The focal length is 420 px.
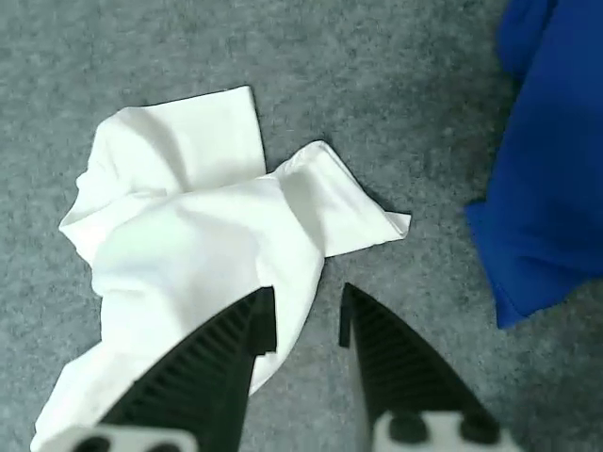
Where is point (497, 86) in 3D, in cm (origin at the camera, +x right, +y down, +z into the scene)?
(11.8, -8.4, 25.4)

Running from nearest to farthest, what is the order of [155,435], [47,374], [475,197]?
[155,435] → [475,197] → [47,374]

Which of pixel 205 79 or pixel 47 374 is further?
pixel 47 374

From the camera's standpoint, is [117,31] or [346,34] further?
[117,31]

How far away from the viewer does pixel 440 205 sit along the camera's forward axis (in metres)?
0.26

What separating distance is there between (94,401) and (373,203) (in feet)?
0.70

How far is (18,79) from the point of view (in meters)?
0.33

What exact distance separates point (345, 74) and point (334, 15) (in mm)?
38

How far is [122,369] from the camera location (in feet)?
0.86

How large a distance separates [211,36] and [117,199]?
12.8 centimetres

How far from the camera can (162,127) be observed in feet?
0.96

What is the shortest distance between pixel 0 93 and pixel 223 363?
0.35m

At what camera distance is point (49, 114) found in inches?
12.68

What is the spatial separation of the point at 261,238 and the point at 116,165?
11.8 centimetres

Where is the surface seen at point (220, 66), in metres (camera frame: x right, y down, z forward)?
(-0.054, -0.110, 0.291)

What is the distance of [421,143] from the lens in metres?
0.26

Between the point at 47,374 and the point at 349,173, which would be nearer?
the point at 349,173

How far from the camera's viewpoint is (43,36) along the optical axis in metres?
0.32

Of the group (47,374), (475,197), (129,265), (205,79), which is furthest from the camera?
(47,374)

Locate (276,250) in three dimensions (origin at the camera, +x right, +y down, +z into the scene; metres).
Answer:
(-0.014, 0.013, 0.249)

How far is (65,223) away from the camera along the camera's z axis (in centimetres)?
29.4

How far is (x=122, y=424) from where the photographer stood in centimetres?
7.8
